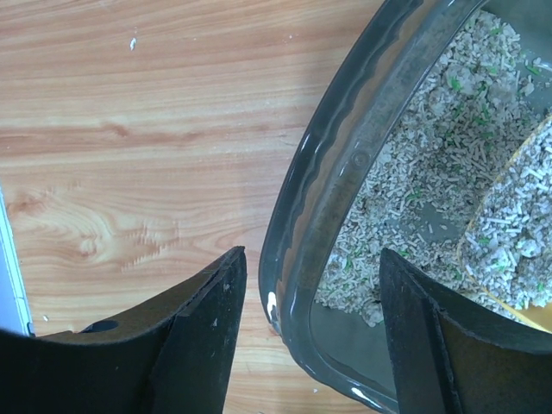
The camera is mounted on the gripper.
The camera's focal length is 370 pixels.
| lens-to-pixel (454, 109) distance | 0.232 m |
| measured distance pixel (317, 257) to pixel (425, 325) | 0.080 m |
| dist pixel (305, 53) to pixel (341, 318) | 0.189 m |
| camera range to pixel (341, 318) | 0.265 m |
